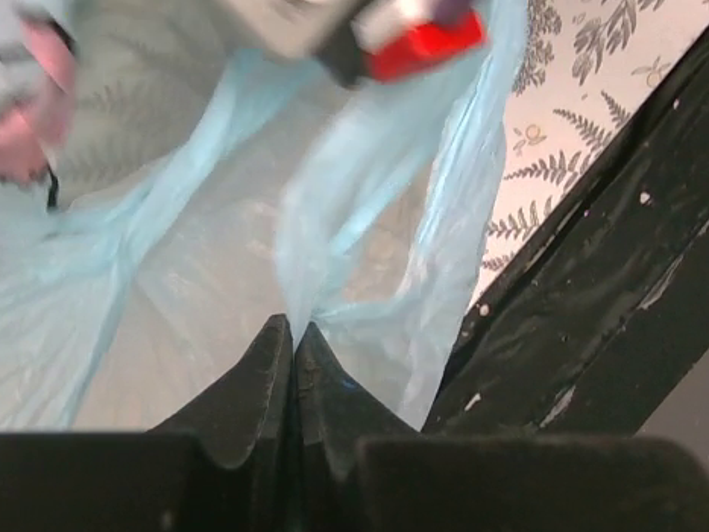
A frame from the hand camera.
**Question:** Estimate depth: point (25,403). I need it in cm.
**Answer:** About 29.0 cm from the camera.

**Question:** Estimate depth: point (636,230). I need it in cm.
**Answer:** About 35.1 cm from the camera.

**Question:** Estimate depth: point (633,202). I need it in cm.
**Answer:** About 34.7 cm from the camera.

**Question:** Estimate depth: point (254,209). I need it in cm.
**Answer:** About 30.2 cm from the camera.

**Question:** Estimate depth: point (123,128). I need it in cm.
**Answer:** About 27.5 cm from the camera.

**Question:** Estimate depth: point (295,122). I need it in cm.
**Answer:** About 30.0 cm from the camera.

